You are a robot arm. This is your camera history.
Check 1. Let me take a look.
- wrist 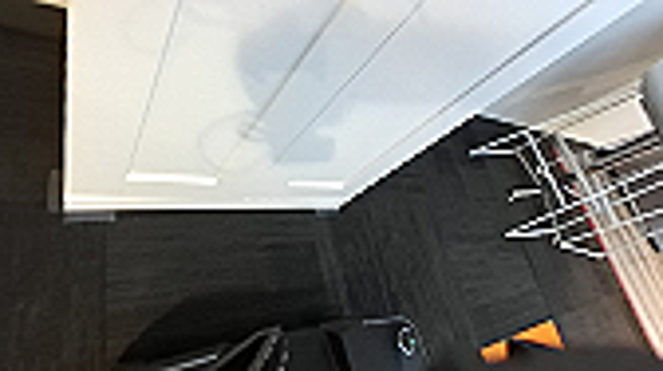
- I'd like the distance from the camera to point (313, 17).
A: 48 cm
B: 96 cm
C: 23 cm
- A
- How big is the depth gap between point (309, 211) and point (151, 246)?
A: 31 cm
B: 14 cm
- A
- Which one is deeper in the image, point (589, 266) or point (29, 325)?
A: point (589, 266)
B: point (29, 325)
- A
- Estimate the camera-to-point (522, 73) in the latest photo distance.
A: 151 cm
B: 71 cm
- B
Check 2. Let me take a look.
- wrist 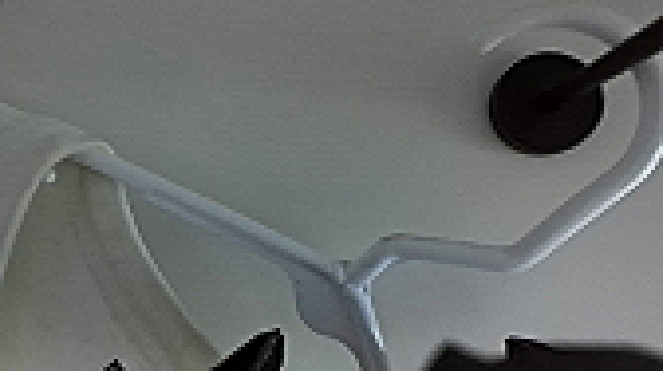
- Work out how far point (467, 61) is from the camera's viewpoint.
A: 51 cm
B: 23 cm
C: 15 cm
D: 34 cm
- B
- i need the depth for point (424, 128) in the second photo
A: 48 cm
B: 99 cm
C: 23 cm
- C
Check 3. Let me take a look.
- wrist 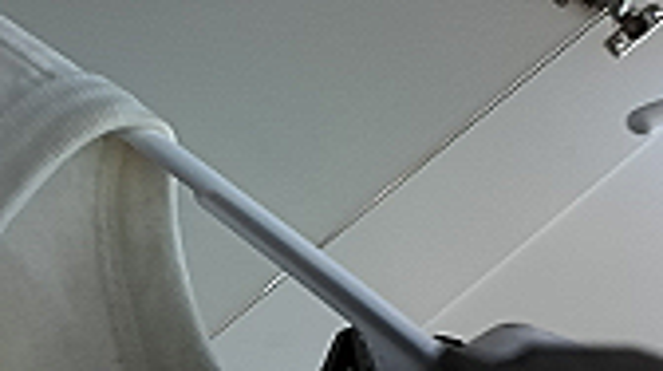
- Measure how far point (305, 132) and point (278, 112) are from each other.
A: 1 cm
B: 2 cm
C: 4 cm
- C
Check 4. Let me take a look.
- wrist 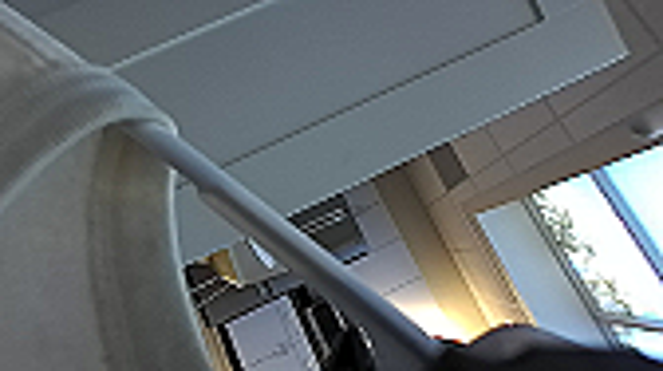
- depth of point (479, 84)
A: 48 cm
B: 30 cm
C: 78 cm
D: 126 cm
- A
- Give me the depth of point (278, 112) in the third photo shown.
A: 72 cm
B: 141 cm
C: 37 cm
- C
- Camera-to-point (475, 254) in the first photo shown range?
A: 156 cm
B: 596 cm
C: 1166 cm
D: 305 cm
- A
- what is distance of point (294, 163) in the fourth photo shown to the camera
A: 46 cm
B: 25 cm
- A
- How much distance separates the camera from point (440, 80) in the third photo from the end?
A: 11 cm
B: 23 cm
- B
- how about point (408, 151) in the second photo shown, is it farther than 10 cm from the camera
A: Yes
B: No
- A
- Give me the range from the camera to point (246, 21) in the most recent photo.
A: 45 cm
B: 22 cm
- A
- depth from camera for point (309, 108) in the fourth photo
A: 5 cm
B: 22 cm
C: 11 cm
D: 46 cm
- D
